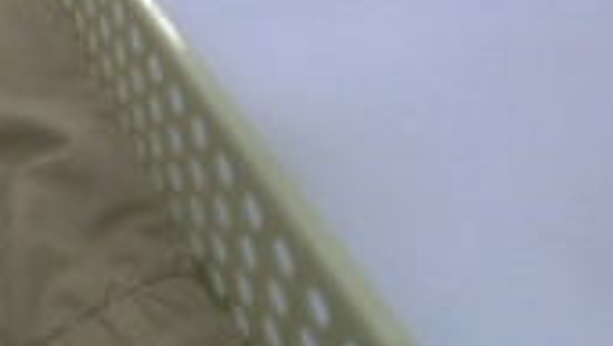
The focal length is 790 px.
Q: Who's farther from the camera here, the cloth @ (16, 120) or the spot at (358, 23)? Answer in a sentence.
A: Of the cloth @ (16, 120) and the spot at (358, 23), the camera is farther from the spot at (358, 23).
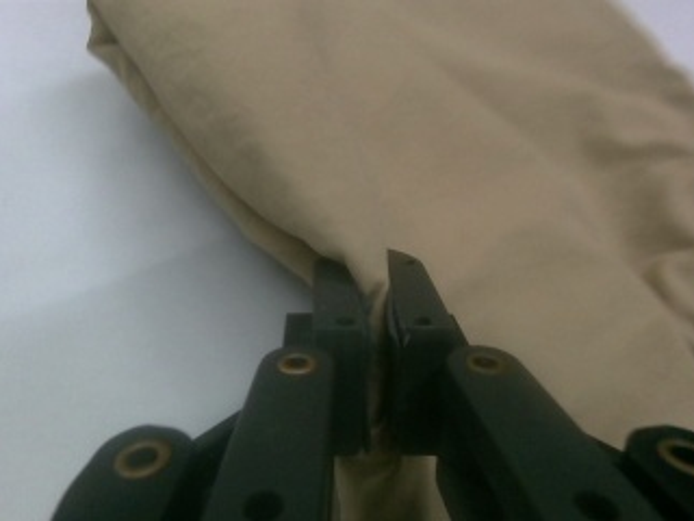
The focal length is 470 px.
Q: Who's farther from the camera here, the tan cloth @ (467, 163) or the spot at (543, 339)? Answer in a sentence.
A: Of the tan cloth @ (467, 163) and the spot at (543, 339), the camera is farther from the tan cloth @ (467, 163).
